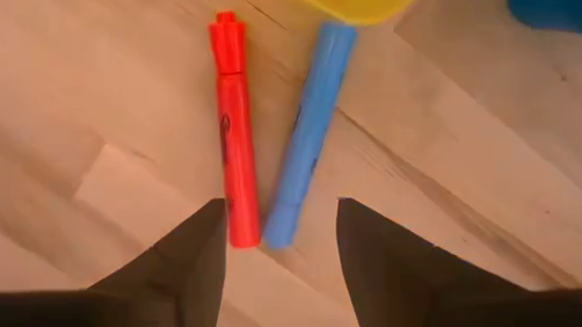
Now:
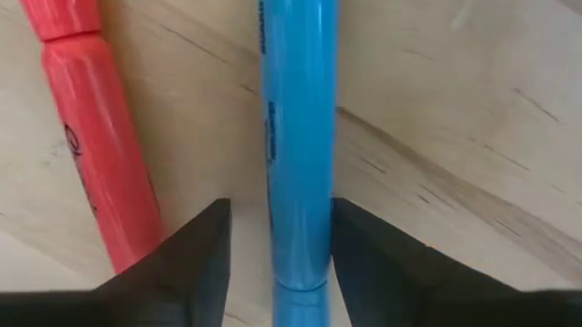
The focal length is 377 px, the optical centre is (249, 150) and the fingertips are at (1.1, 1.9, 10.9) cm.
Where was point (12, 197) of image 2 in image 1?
[163, 152]
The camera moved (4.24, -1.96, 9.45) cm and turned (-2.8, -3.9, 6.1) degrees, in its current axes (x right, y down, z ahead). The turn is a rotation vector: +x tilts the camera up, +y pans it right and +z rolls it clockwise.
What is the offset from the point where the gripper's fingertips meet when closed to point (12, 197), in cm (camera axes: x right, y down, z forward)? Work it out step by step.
In image 1: (163, 152)
Lens distortion: small
Corrected for the turn = (163, 152) rotated by (2.8, 3.9, -6.1) degrees = (189, 141)
Shift in x = 189 - 12 = 177 px
Pixels from centre = 189 - 249 = -60 px
Depth = (focal length * move right - pixels from centre * move ahead) / shift = (377 * 4.24 - (-60) * 9.45) / 177 = (1598.48 - (-567)) / 177 = 2165.48 / 177 = 12.2 cm
Right of the camera = (x - centre x) * depth / focal length = (12 - 249) * 12.2 / 377 = -7.7 cm
Down from the camera = (y - centre y) * depth / focal length = (197 - 150) * 12.2 / 377 = 1.5 cm
Offset = (right, down, depth) - fingertips = (-7.7, 1.5, 12.2) - (1.1, 1.9, 10.9) = (-8.8, -0.4, 1.3) cm
If I closed now, would that point be between the fingertips? no
